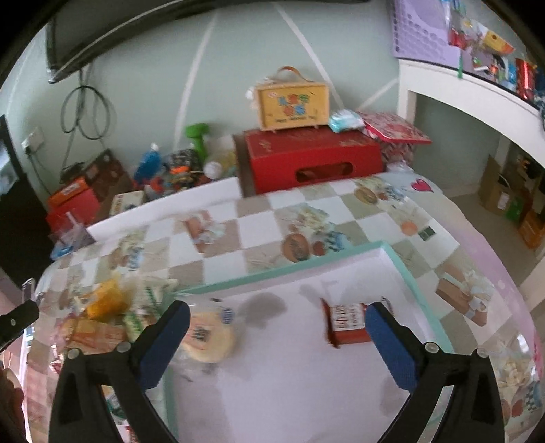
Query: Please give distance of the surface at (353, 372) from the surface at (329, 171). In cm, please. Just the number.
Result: 42.7
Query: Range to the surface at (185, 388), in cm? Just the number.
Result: 16.3
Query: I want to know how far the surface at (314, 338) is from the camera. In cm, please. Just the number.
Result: 19.9
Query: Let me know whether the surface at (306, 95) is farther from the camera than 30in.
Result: No
